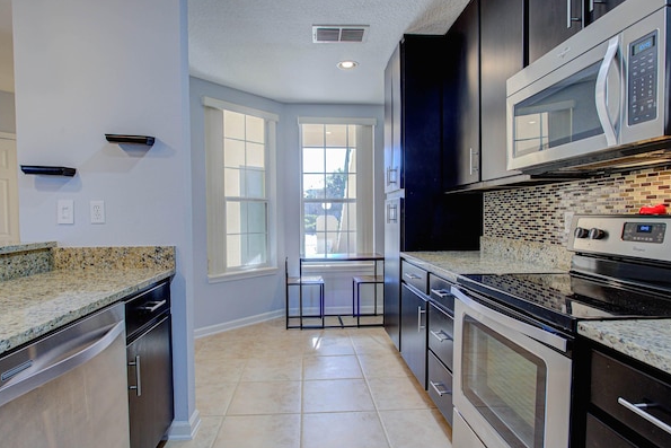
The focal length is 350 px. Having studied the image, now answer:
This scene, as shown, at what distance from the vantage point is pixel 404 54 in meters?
2.61

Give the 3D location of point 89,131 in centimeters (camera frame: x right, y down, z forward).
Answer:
(-128, -48, 183)

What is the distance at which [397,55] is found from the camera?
2726 millimetres

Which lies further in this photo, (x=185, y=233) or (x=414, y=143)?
(x=414, y=143)

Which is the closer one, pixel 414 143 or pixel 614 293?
pixel 614 293

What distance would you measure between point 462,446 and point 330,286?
285cm

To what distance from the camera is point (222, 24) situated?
2.48m

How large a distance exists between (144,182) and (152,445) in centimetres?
128

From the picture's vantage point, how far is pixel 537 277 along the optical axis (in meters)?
1.55

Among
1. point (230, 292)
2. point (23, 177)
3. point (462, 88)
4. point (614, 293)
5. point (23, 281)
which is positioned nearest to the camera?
point (614, 293)

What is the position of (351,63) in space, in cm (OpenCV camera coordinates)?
(14, -142, 314)

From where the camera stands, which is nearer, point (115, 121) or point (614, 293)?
point (614, 293)

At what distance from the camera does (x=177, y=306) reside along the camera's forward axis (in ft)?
6.15

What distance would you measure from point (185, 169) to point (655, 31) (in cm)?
192

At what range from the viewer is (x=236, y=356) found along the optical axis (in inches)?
119

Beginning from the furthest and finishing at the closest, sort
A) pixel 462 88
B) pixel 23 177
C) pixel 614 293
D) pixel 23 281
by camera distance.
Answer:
pixel 462 88 > pixel 23 177 > pixel 23 281 > pixel 614 293

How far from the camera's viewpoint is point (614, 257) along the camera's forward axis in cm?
139

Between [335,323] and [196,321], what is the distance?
1477 mm

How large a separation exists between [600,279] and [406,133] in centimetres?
156

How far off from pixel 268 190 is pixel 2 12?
2513 millimetres

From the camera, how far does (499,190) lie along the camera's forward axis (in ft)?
7.77

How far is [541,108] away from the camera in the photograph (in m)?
1.47

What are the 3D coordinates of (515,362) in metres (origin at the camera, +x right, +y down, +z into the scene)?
(0.63, 0.48, 1.21)
